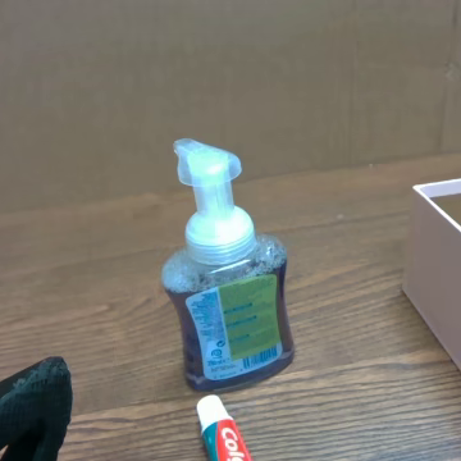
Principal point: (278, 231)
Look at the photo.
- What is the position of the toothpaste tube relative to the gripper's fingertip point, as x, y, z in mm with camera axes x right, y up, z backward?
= (-33, -89, -147)
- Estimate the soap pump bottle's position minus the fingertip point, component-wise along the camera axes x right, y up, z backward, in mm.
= (-32, 8, -157)
